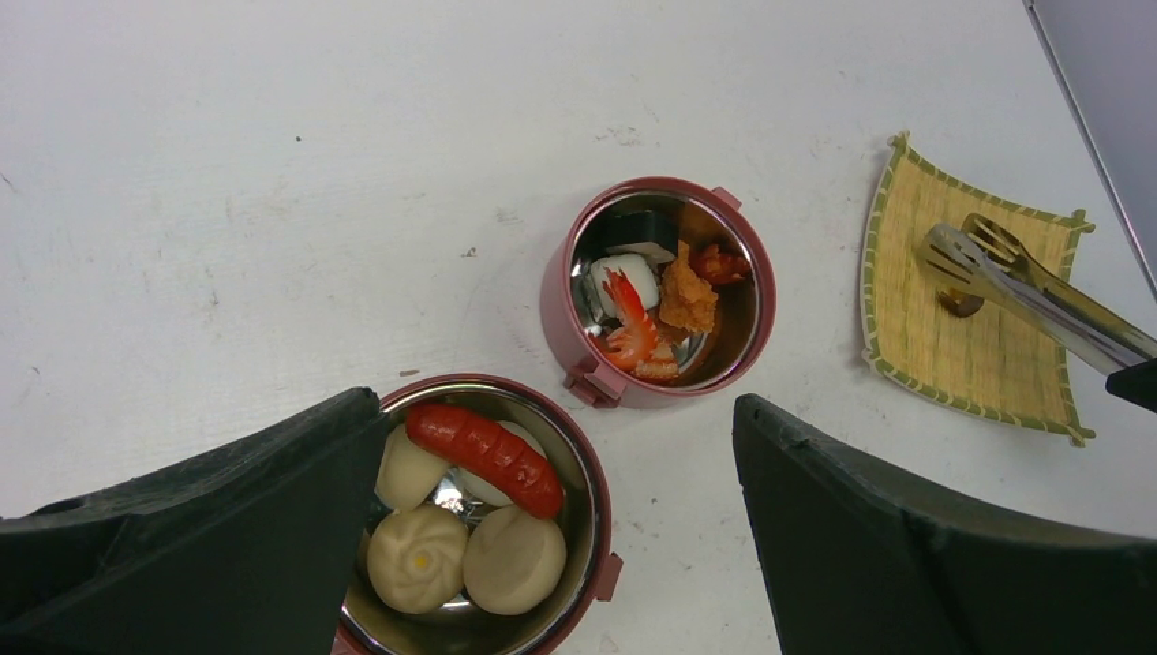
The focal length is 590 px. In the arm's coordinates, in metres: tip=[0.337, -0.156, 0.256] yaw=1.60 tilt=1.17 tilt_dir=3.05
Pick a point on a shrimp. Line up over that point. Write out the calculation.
Shrimp: at (632, 341)
Spot straight below the gripper: (480, 449)
Gap right in the image ≈ 0.101 m
Gap up in the image ≈ 0.077 m
Image right, in the arm's axes = (cos(yaw), sin(yaw)) = (cos(1.60), sin(1.60)) = (-0.029, 1.000)
Image up, in the arm's axes = (-sin(yaw), cos(yaw)) = (-1.000, -0.029)
Move = gap right × image right + gap up × image up = 0.101 × (-0.029, 1.000) + 0.077 × (-1.000, -0.029) = (-0.080, 0.099) m
Target = tip + move = (0.337, -0.156) + (-0.080, 0.099) = (0.257, -0.057) m
Length of the move = √((-0.080)² + 0.099²) = 0.127 m
Already lined up (within 0.02 m)? 0.127 ≥ 0.02, so no
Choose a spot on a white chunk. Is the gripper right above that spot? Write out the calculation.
White chunk: at (624, 262)
Spot straight below the gripper: (480, 449)
Gap right in the image ≈ 0.094 m
Gap up in the image ≈ 0.130 m
Image right, in the arm's axes = (cos(yaw), sin(yaw)) = (cos(1.60), sin(1.60)) = (-0.029, 1.000)
Image up, in the arm's axes = (-sin(yaw), cos(yaw)) = (-1.000, -0.029)
Move = gap right × image right + gap up × image up = 0.094 × (-0.029, 1.000) + 0.130 × (-1.000, -0.029) = (-0.133, 0.090) m
Target = tip + move = (0.337, -0.156) + (-0.133, 0.090) = (0.204, -0.066) m
Length of the move = √((-0.133)² + 0.090²) = 0.161 m
Lined up (within 0.02 m)? 0.161 ≥ 0.02, so no
